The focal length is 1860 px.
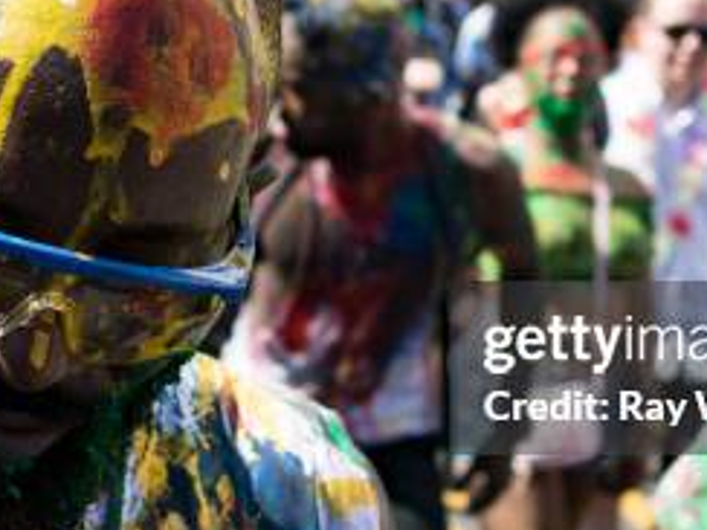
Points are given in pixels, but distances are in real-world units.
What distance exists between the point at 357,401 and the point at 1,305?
2975mm

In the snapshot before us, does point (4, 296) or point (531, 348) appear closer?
point (4, 296)

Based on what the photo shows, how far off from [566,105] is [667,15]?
2.58ft

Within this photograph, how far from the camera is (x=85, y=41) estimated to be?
4.33 feet

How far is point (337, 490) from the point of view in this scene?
69.2 inches

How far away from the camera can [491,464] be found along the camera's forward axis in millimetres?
4301

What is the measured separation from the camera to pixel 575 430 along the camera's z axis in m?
2.96

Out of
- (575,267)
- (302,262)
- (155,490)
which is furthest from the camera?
(575,267)

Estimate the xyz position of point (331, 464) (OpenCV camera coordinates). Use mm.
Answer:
(-21, 190, 1777)

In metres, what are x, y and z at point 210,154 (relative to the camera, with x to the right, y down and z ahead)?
(-0.11, -0.08, 1.37)

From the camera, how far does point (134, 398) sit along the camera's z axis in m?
1.55

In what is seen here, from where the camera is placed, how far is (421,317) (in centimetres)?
434

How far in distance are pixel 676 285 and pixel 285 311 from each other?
2136 mm

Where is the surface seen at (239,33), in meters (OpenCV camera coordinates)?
(-0.09, -0.18, 1.40)

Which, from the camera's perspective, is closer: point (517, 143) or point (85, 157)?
point (85, 157)

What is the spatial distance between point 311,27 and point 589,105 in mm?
1515

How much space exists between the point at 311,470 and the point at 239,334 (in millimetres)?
2666

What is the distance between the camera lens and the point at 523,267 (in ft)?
14.8

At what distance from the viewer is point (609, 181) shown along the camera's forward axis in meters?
5.48

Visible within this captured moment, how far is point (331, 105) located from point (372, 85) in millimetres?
104

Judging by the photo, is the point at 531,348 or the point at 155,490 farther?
the point at 531,348

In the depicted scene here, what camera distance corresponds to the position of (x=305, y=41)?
4.20m

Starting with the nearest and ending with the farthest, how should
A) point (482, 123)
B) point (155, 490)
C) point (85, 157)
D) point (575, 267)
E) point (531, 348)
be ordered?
point (85, 157)
point (155, 490)
point (531, 348)
point (575, 267)
point (482, 123)
